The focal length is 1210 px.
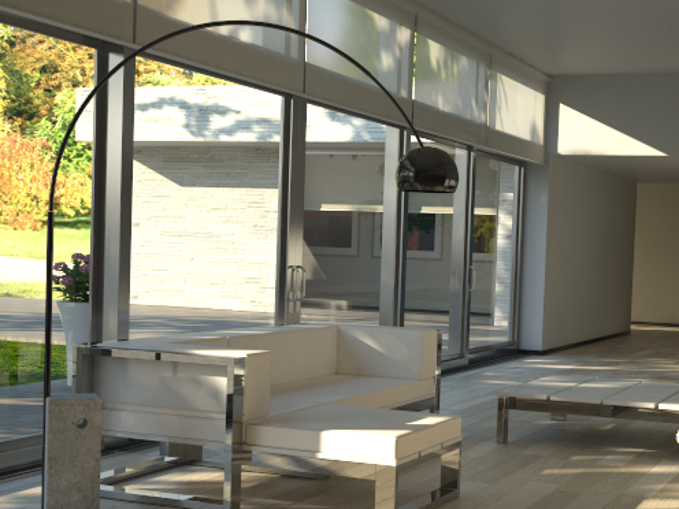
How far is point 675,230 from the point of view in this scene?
19.7 meters

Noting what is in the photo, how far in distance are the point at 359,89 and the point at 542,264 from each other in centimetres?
504

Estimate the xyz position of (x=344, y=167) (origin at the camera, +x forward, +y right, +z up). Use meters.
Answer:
(8.74, 0.04, 0.62)

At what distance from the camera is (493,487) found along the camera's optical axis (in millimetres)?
5649

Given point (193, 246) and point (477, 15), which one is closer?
point (193, 246)

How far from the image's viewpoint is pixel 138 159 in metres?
6.48

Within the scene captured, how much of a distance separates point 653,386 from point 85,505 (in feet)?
13.1

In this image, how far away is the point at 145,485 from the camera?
5.53m

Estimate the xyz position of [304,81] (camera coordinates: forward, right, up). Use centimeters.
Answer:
(805, -22, 113)

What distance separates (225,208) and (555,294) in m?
7.07

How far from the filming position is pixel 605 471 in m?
6.15

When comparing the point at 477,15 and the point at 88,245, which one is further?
the point at 477,15

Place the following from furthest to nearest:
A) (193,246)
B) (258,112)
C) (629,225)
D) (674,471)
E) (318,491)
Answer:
(629,225)
(258,112)
(193,246)
(674,471)
(318,491)

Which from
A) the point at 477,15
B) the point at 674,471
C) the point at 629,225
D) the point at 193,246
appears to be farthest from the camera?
the point at 629,225

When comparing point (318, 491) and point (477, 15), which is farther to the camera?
point (477, 15)

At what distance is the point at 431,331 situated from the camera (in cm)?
695

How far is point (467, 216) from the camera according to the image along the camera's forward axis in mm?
11408

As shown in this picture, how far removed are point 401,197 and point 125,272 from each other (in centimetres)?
374

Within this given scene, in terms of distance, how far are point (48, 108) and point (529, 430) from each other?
3512mm

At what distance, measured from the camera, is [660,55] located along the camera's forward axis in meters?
11.5

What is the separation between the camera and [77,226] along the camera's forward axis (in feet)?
20.3

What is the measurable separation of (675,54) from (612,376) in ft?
10.2

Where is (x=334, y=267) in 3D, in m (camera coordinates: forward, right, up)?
(8.66, -0.03, -0.09)
